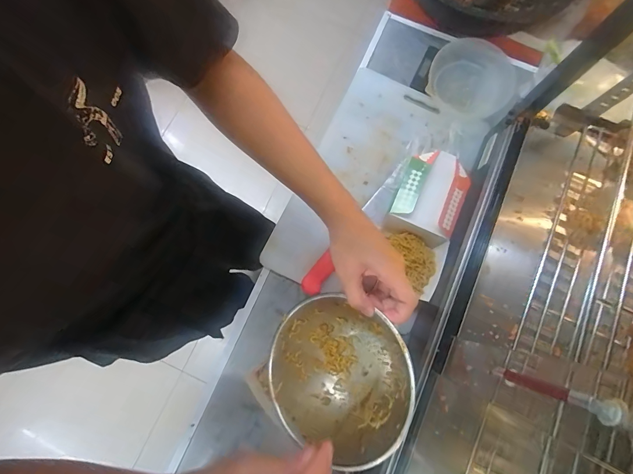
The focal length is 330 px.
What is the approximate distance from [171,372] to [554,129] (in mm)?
1432

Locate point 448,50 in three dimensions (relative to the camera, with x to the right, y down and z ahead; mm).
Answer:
(264, -372, 654)

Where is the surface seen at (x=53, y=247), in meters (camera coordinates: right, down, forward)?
(-0.224, 0.009, 0.280)

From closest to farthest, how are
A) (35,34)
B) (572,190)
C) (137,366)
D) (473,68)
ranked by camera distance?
(35,34) → (572,190) → (473,68) → (137,366)

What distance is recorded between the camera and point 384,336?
0.436 meters

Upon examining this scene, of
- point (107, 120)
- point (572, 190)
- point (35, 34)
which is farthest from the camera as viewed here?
point (572, 190)

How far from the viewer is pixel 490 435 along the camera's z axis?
0.429 m

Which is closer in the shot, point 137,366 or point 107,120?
point 107,120

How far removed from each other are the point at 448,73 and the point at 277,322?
0.591 metres

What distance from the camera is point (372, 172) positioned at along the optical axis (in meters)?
0.615

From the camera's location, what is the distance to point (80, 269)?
30.9 cm

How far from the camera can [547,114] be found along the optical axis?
50.9 cm

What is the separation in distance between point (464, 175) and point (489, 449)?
398mm

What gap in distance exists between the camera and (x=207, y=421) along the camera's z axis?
0.521 metres

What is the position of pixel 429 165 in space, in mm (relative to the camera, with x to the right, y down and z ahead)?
(189, -120, 551)

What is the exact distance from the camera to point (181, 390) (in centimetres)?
127.3

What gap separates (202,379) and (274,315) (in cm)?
97.2

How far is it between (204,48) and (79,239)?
0.220 meters

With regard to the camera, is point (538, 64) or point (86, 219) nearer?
point (86, 219)

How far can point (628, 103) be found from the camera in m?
0.482

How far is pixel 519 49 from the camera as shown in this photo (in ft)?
2.283

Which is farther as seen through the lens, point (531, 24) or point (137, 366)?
point (137, 366)

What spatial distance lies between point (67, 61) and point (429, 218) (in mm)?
487
